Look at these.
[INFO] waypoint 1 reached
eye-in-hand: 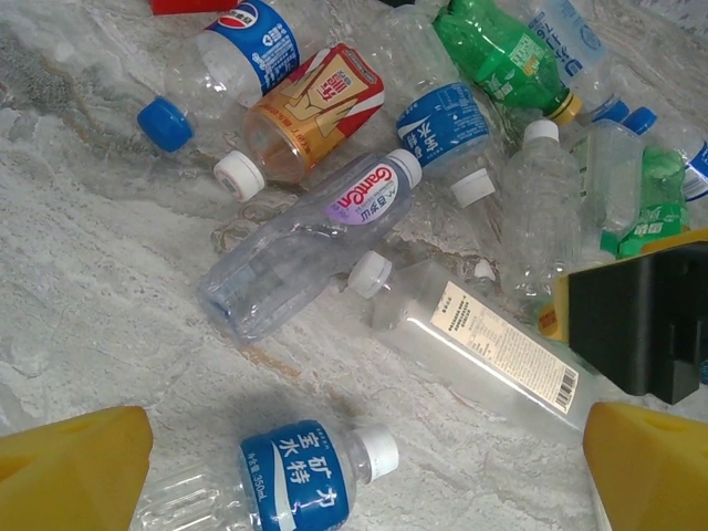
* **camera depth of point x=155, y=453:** 256 millimeters
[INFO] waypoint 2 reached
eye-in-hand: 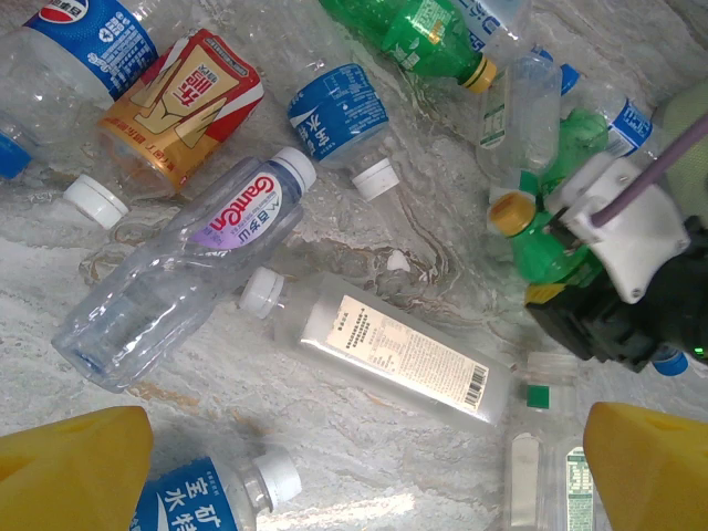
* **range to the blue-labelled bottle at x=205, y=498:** 226 millimeters
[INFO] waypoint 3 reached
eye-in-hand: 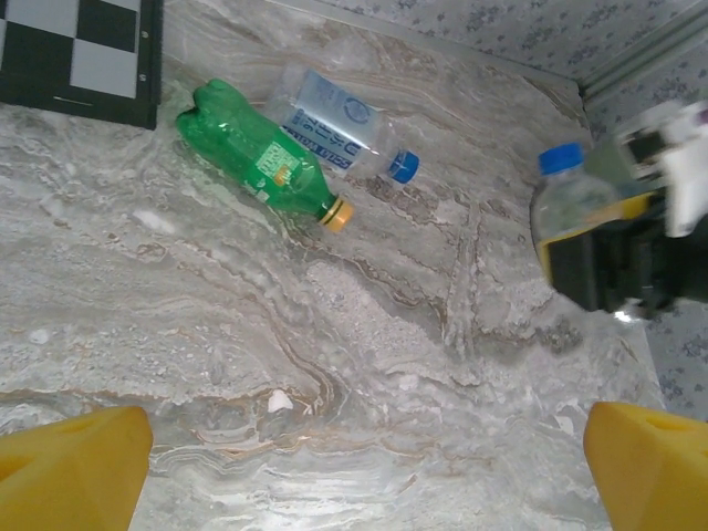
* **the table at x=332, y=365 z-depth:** 395 millimeters
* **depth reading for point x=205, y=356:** 344 millimeters
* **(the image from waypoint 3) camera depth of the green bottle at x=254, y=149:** 347 millimeters
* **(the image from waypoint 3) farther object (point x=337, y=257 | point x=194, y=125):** Point x=337, y=257
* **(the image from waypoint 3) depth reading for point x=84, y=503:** 73 millimeters
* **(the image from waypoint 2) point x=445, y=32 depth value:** 347 millimeters
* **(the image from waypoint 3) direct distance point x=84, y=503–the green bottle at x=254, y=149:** 307 millimeters
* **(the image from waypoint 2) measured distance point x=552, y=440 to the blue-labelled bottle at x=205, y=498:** 269 millimeters
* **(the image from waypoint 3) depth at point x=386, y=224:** 465 millimeters
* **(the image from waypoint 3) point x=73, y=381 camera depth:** 298 millimeters
